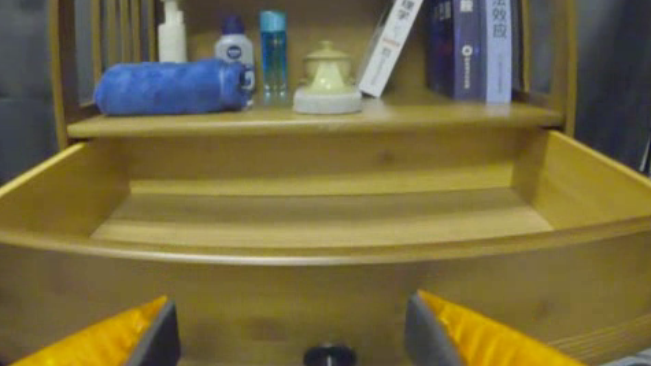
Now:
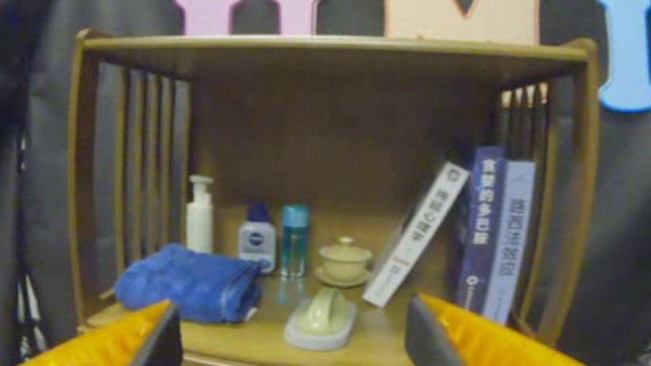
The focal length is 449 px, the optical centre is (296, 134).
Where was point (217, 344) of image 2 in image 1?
[220, 123]
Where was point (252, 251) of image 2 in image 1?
[232, 61]
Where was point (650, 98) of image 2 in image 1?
out of view
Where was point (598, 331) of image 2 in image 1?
hidden
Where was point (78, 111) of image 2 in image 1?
out of view
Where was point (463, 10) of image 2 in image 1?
out of view
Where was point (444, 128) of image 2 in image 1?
out of view
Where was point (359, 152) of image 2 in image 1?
out of view
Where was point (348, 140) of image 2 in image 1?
out of view
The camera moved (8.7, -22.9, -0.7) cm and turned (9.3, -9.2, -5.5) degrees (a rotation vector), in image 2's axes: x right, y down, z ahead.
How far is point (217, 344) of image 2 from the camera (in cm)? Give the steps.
In image 1: (220, 123)
Lens distortion: too large to triangulate
Depth by eye ≈ 46.6 cm
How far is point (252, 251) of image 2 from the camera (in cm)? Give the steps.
In image 1: (232, 61)
Lens distortion: too large to triangulate
Depth by eye ≈ 71.9 cm
